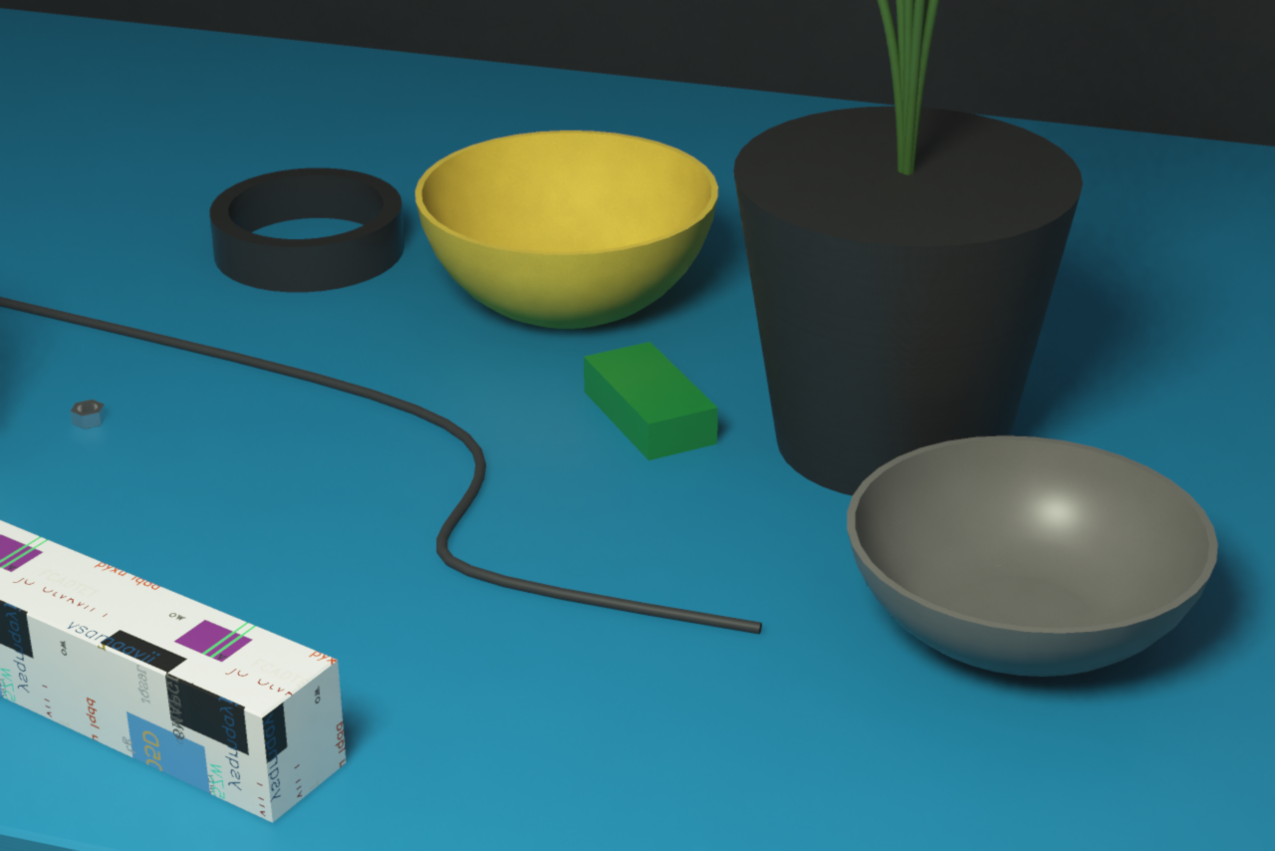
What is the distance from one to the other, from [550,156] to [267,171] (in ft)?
0.602

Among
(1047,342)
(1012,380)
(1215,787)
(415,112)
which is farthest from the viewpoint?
(415,112)

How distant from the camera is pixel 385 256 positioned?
1.134m

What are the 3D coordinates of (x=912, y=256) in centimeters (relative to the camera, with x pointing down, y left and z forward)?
(-6.3, -10.3, 87.4)

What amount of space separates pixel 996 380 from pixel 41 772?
395 mm

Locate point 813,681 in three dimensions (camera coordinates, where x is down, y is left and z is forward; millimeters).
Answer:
(93, -64, 844)

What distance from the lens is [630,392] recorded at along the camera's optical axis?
3.262 ft

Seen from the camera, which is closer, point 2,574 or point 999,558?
point 2,574

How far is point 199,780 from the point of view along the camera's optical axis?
0.787m

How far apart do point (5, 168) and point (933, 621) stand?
653 millimetres

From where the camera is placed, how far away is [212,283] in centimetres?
112.6

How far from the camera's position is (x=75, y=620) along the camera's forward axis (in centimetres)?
79.9

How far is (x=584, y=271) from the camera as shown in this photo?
1028 mm

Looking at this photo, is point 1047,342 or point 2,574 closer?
point 2,574

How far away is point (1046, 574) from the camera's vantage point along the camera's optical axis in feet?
2.940

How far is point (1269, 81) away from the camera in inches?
49.31

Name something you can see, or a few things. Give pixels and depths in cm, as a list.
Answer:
- bowl (1030,552): 90.5 cm

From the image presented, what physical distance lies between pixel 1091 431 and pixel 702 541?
0.190 m
